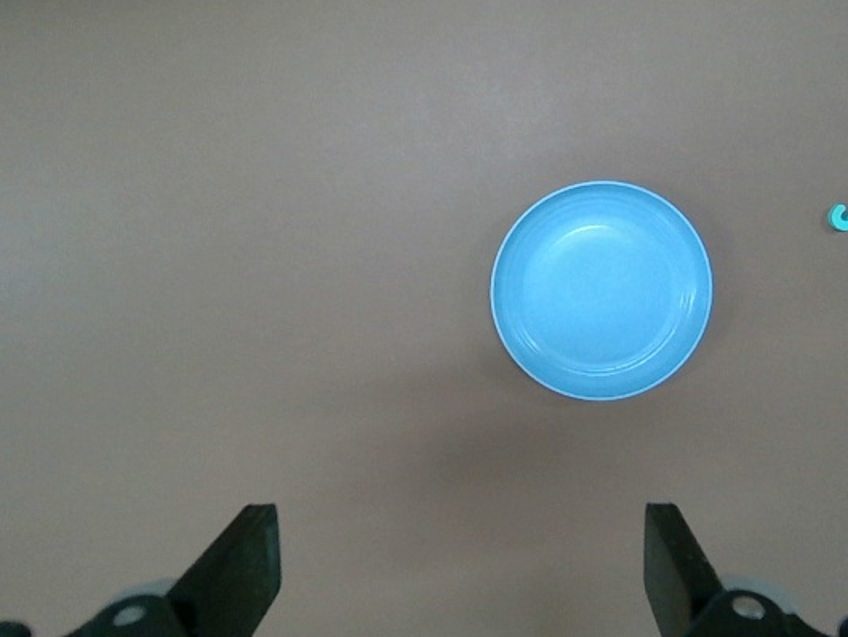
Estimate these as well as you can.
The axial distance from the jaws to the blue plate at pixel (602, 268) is 410 millimetres.
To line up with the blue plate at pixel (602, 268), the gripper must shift right.
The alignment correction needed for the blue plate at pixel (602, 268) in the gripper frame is 101 millimetres to the right and 39 millimetres up.
